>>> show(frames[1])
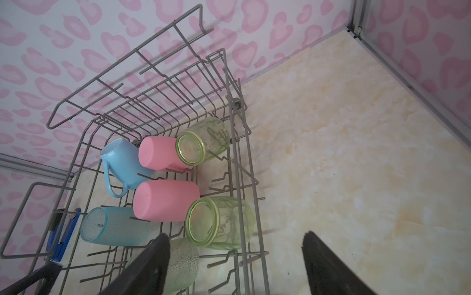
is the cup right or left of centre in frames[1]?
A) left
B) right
A) left

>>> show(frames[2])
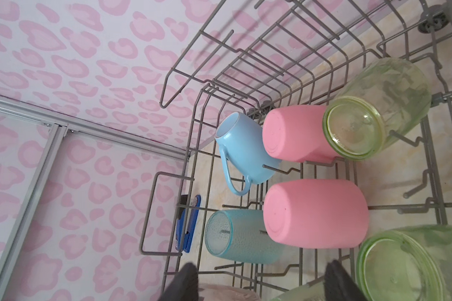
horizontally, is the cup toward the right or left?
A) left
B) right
B) right

